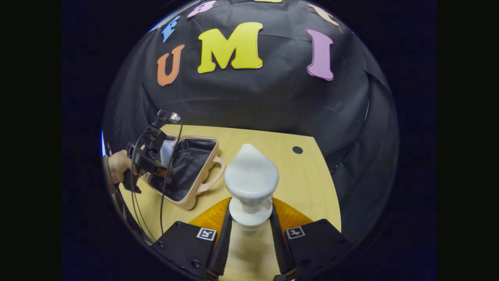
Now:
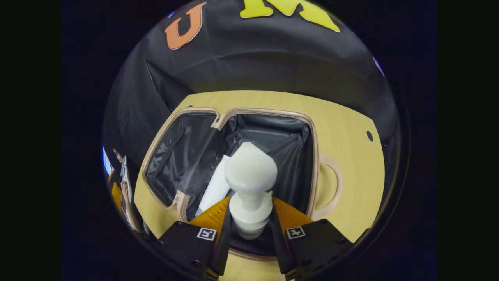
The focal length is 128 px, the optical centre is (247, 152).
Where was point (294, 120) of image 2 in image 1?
[210, 142]
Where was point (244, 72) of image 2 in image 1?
[200, 112]
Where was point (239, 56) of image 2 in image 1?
[198, 100]
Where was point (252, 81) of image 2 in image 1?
[205, 119]
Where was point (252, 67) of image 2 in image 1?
[206, 108]
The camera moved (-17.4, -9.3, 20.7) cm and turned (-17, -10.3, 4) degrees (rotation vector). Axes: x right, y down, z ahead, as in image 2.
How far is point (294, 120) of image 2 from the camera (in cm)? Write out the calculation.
Same point in image 1: (210, 142)
Lens distortion: too large to triangulate
Estimated depth ≈ 28.0 cm
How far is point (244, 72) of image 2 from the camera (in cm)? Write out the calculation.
Same point in image 1: (200, 112)
Lens distortion: too large to triangulate
Estimated depth ≈ 42.8 cm
